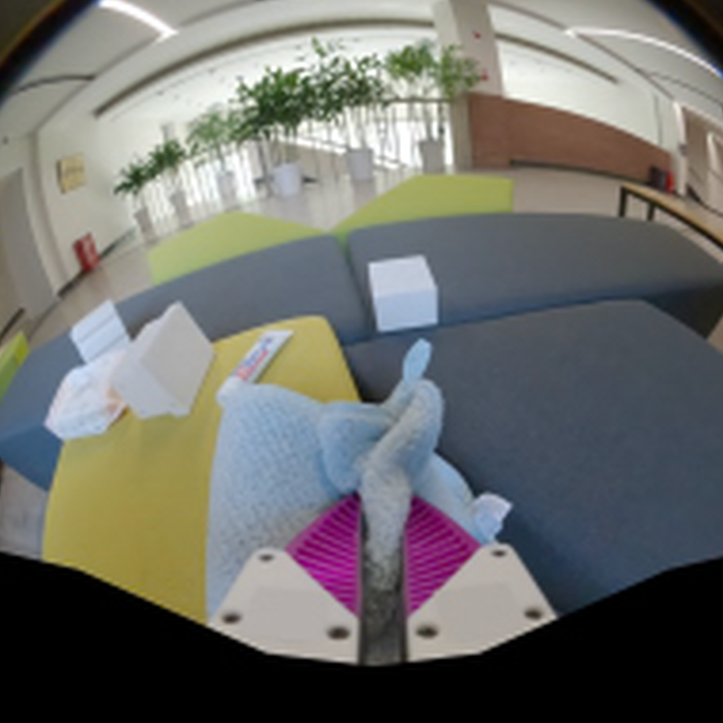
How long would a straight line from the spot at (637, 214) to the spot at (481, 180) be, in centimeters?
About 258.2 centimeters, straight-line.
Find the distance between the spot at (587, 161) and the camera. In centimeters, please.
Roughly 372.7 centimeters from the viewpoint.
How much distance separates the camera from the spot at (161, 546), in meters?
The camera is 0.202 meters from the spot at (161, 546).
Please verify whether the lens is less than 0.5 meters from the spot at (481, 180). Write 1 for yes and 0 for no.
0
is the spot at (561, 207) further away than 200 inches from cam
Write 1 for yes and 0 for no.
0
